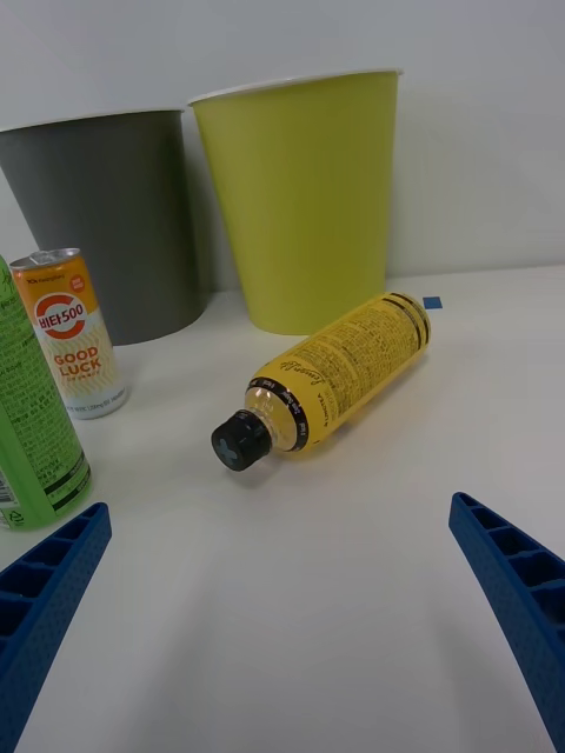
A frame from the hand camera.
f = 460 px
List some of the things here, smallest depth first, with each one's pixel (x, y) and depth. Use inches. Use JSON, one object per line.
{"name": "green bottle", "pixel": [45, 471], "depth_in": 10.6}
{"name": "yellow bottle", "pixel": [301, 395], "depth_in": 11.1}
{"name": "orange and white can", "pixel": [55, 290], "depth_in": 13.2}
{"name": "yellow-green bin", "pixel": [301, 168], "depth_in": 15.7}
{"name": "dark gray bin", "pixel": [113, 188], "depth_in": 17.7}

